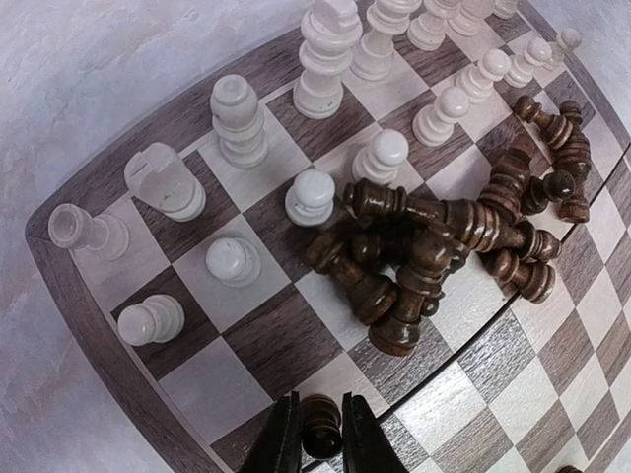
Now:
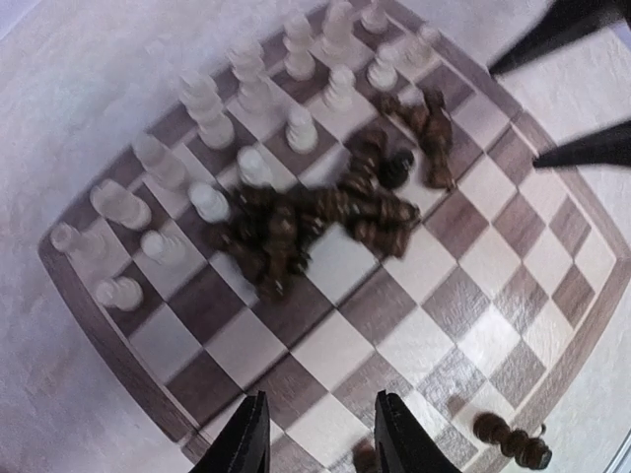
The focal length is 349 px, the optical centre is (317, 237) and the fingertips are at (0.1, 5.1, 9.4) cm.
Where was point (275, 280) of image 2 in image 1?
[403, 325]
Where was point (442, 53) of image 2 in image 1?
[565, 60]
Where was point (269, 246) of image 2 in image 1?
[411, 280]
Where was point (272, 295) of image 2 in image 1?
[393, 343]
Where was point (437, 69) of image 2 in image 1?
[563, 78]
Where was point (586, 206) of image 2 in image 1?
out of view
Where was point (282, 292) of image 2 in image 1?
[406, 340]
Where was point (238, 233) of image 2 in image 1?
[350, 250]
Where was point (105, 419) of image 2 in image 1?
[112, 463]
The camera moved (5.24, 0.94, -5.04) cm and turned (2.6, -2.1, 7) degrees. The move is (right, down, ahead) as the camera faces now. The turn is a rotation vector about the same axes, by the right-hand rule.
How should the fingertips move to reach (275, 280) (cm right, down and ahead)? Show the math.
Match in image 1: (403, 325)
Lens distortion: small
Without the rotation = (403, 325) rotated by (-2.6, 2.1, -7) degrees = (429, 331)
Shift in x = 429 - 275 = 154 px
Pixels from centre = 429 - 317 = 112 px
Depth = (focal length × move right - pixels from centre × move ahead) / shift = (349 × 5.24 - 112 × (-5.04)) / 154 = (1828.76 - (-564.48)) / 154 = 2393.24 / 154 = 15.5 cm
Right of the camera = (x - centre x) × depth / focal length = (275 - 317) × 15.5 / 349 = -1.9 cm
Down from the camera = (y - centre y) × depth / focal length = (280 - 237) × 15.5 / 349 = 1.9 cm
From the fingertips = (right, down, depth) - fingertips = (-1.9, 1.9, 15.5) - (0.1, 5.1, 9.4) = (-2.0, -3.2, 6.1) cm
Would the fingertips close on that exact spot? no
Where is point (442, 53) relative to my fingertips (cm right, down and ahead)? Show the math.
Match in image 1: (565, 60)
Lens distortion: too large to triangulate
Estimated depth ≈ 19.4 cm
Right of the camera ≈ 8.1 cm
Down from the camera ≈ -11.9 cm
From the fingertips = (right, down, depth) - fingertips = (8.1, -11.9, 19.4) - (0.1, 5.1, 9.4) = (8.0, -17.0, 10.0) cm
Would the fingertips close on that exact spot? no
